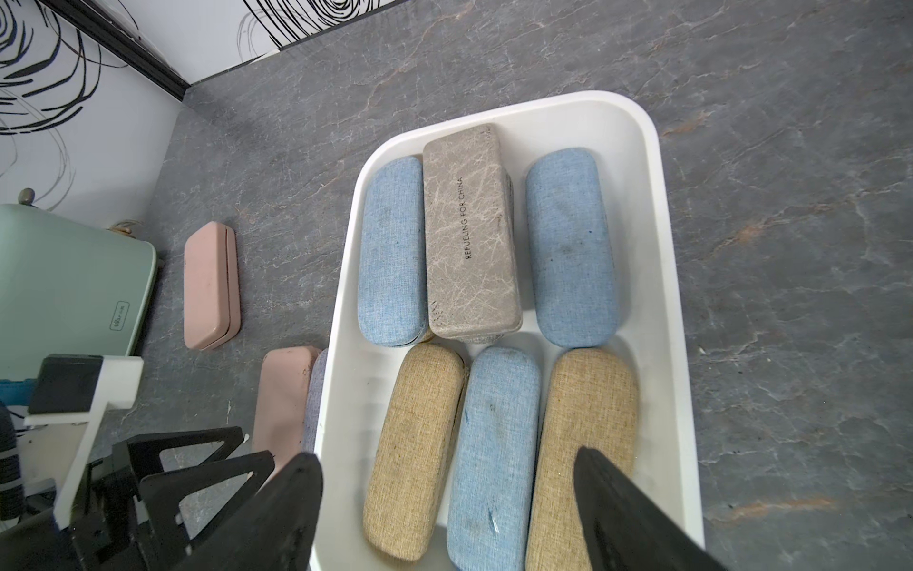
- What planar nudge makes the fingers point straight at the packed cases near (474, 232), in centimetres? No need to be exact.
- 2 cm right / 1 cm up
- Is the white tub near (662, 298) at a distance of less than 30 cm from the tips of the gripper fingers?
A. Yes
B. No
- A
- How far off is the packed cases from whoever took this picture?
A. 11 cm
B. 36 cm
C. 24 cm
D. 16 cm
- C
